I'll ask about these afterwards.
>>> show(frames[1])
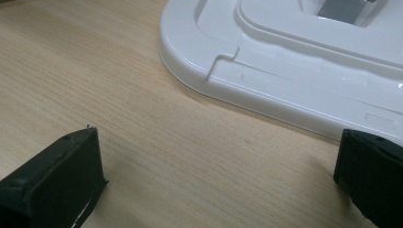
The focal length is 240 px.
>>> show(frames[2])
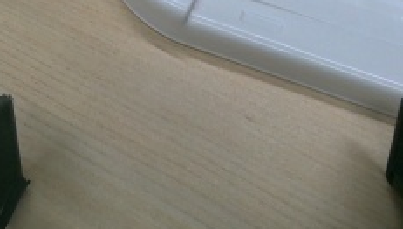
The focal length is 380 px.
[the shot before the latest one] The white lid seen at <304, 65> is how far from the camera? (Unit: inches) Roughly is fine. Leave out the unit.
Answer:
5
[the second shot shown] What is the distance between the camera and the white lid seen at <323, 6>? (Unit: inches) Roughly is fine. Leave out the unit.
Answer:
4
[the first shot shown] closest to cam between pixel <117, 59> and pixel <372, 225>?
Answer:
pixel <372, 225>
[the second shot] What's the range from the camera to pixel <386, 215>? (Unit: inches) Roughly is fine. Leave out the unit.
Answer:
4
